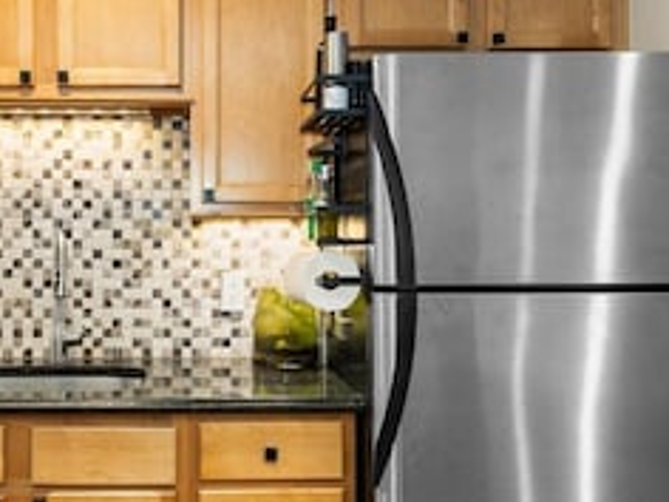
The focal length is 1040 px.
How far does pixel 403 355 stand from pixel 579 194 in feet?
1.73

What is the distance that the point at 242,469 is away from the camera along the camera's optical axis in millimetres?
2526

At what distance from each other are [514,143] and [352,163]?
17.2 inches

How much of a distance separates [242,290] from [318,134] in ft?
1.96

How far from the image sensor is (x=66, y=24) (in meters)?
2.84

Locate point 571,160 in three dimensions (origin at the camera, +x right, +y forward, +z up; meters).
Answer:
(0.51, 2.40, 0.20)

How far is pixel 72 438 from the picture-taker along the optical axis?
247 cm

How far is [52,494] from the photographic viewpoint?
246 cm

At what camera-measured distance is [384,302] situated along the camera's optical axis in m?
2.39

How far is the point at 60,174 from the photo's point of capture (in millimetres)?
3131

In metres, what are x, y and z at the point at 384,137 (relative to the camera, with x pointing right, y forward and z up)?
(0.10, 2.35, 0.25)

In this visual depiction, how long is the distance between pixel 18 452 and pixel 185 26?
125 cm

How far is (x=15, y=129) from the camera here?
3.10 meters

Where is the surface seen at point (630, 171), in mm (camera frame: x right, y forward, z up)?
(647, 2422, 177)

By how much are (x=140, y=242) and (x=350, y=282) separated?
90 centimetres

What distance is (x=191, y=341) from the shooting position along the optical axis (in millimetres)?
3205

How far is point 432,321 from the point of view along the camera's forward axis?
7.81 feet

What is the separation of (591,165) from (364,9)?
0.89 meters
